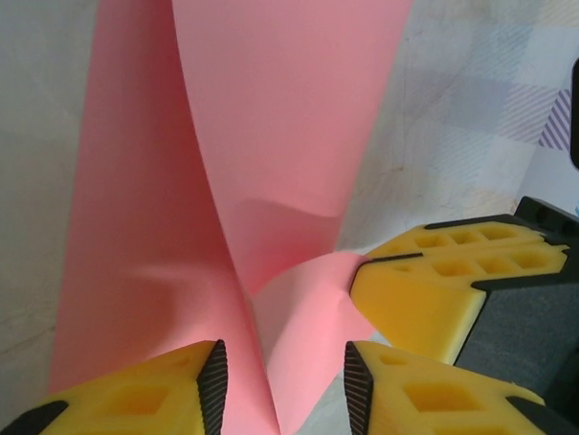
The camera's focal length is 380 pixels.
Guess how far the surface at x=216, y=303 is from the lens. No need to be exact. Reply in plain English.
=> Approximately 0.11m.
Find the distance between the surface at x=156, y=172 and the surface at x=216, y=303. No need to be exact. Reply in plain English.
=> 0.04m
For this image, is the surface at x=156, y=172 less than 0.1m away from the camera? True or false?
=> true
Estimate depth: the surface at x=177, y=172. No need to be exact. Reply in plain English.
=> 0.08m from the camera.
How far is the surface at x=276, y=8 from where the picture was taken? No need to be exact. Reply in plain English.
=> Estimated at 0.09m.
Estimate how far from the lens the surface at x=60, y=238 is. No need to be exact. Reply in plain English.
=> Maybe 0.07m.
